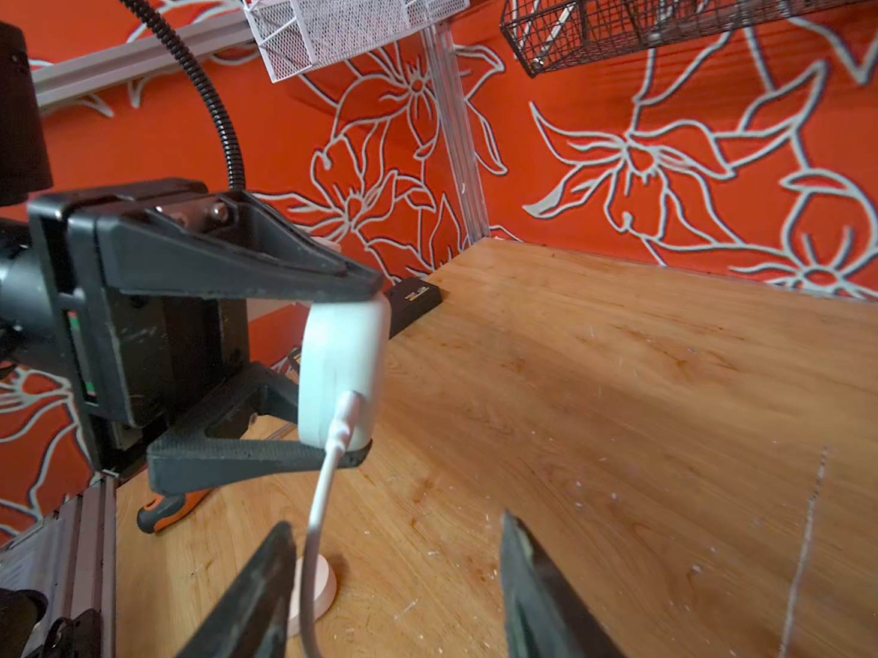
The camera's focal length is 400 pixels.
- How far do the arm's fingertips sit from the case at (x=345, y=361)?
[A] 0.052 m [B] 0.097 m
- [A] 0.052 m
